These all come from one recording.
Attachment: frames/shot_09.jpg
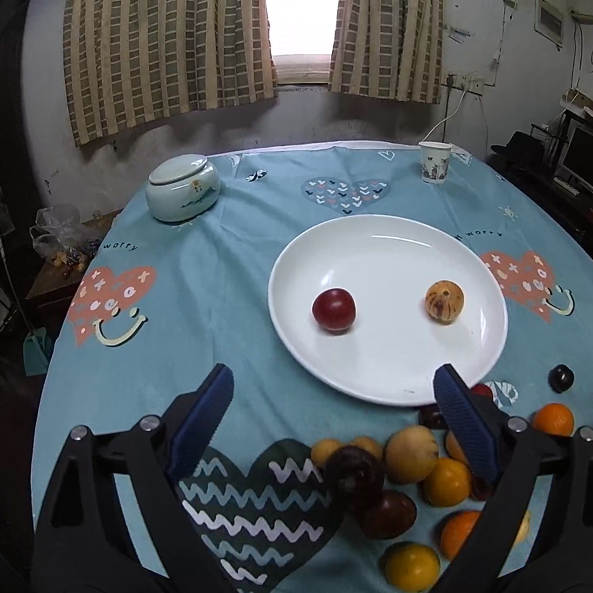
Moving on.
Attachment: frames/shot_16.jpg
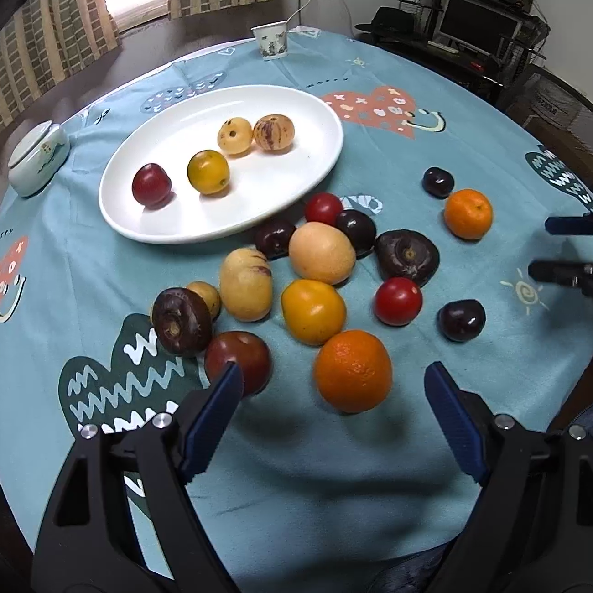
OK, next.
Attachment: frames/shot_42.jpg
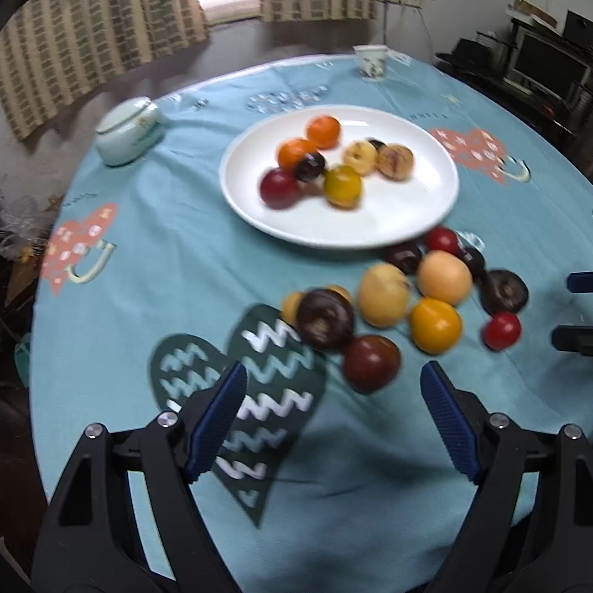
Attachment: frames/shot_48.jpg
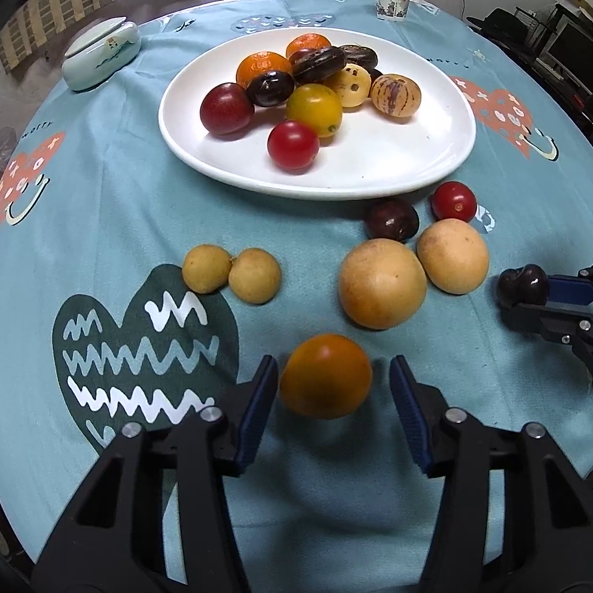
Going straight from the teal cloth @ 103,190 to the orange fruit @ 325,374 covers 209 millimetres.
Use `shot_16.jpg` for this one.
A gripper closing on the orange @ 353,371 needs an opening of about 43 millimetres.
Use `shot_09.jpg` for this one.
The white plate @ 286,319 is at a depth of 258 millimetres.
